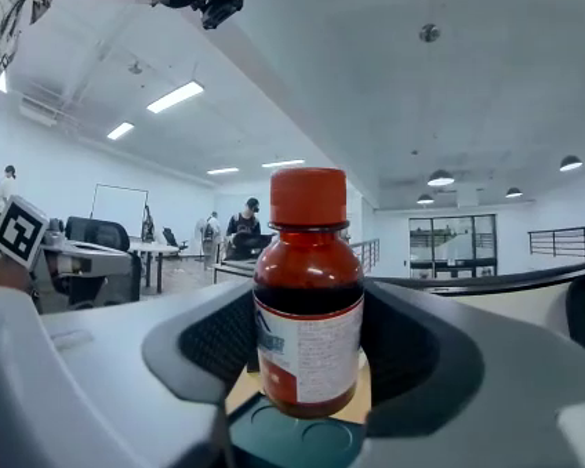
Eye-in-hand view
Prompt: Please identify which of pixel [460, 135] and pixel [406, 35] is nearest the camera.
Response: pixel [406, 35]

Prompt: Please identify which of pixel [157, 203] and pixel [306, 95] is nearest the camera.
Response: pixel [306, 95]

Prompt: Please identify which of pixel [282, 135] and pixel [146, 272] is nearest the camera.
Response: pixel [146, 272]

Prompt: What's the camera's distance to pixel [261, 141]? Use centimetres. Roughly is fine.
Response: 529 centimeters

